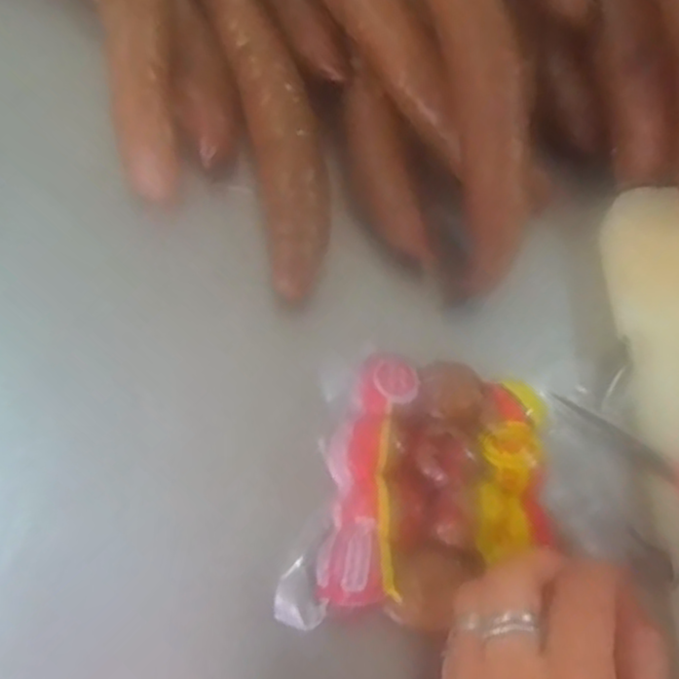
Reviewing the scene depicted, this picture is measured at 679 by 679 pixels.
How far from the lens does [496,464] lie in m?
0.323

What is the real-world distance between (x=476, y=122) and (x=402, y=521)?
19.1 cm

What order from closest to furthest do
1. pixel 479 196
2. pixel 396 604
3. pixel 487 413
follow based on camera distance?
pixel 396 604, pixel 487 413, pixel 479 196

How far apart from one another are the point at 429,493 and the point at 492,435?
0.038 m

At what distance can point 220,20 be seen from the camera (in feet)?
1.360

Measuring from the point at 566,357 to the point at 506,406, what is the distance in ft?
0.187

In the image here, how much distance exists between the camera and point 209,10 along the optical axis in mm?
417

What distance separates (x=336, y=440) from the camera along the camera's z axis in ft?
1.076

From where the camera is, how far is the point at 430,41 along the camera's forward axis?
38.3 centimetres

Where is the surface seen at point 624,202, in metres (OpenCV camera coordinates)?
(0.146, -0.070, 0.396)

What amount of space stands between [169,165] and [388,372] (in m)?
0.153

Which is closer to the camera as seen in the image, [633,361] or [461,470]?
[461,470]

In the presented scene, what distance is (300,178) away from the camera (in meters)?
0.374

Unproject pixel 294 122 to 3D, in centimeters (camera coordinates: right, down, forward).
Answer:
(-2.2, -10.8, 38.7)

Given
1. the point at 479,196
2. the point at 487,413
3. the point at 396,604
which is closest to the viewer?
the point at 396,604

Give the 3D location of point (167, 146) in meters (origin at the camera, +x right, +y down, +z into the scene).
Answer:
(-0.085, -0.094, 0.379)

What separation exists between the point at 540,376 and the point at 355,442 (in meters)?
0.105

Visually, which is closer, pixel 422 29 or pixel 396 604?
pixel 396 604

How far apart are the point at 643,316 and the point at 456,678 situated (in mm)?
199

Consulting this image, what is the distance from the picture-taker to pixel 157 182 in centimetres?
38.0

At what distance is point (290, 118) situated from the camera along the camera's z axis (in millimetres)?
386

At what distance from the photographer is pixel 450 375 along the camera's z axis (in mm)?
339
